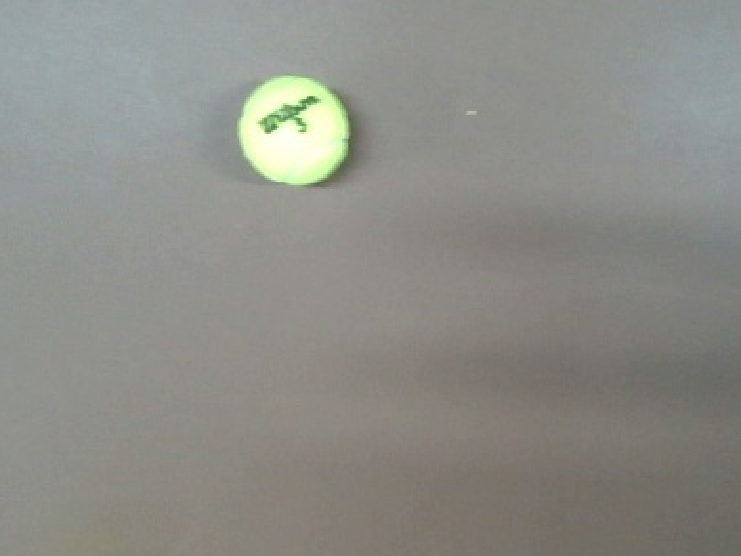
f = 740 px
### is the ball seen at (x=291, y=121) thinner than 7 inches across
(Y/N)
Y

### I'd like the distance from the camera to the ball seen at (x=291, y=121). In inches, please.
Roughly 17.9 inches from the viewpoint.

